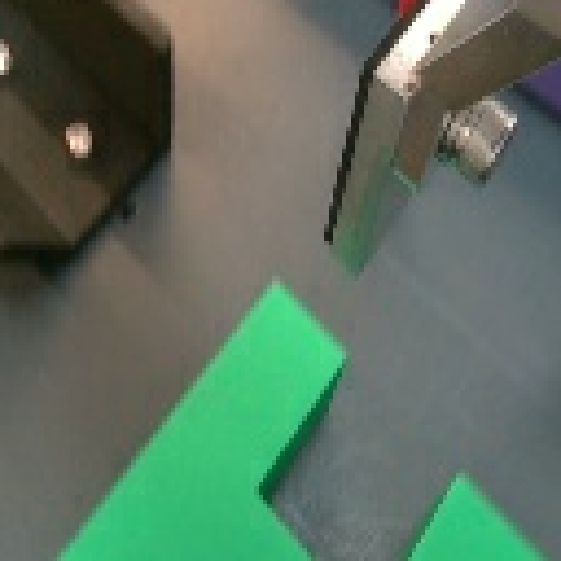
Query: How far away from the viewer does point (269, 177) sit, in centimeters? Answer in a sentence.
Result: The estimated depth of point (269, 177) from the camera is 28.3 centimeters.
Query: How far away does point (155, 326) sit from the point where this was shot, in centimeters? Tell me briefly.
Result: By my estimate, point (155, 326) is 25.1 centimeters from the camera.
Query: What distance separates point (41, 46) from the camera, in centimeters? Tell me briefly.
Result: Point (41, 46) has a depth from the camera of 28.7 centimeters.
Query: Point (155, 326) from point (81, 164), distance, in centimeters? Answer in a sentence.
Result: The segment joining point (155, 326) and point (81, 164) has a length of 6.0 centimeters.
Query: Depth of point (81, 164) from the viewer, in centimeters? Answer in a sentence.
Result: From where the picture was taken, point (81, 164) is about 26.6 centimeters away.
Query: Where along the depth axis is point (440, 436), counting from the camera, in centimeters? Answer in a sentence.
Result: From the viewpoint of this photo, point (440, 436) is 25.0 centimeters away.
